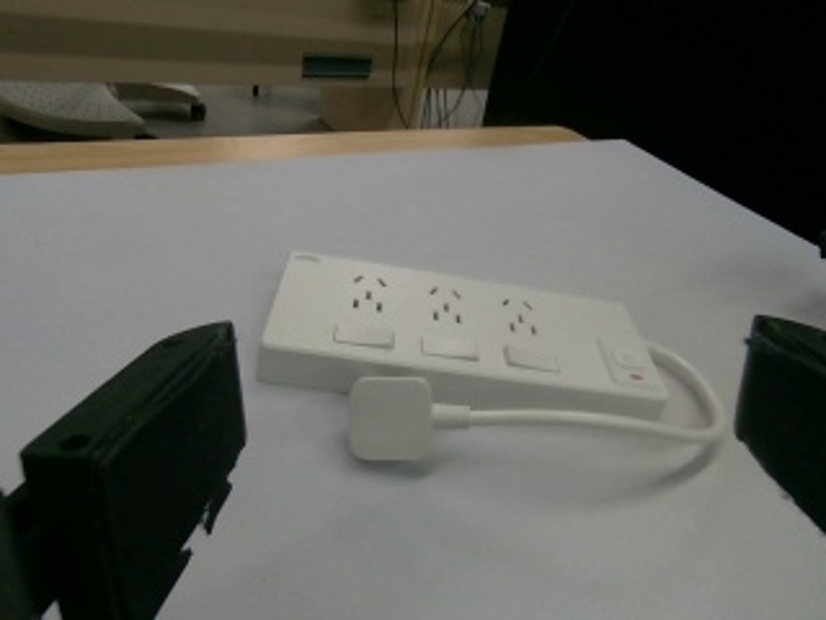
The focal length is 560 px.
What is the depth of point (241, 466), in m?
0.237
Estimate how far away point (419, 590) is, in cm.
21.1
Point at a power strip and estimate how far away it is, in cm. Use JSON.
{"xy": [509, 344], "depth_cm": 30.1}
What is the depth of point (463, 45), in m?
1.783
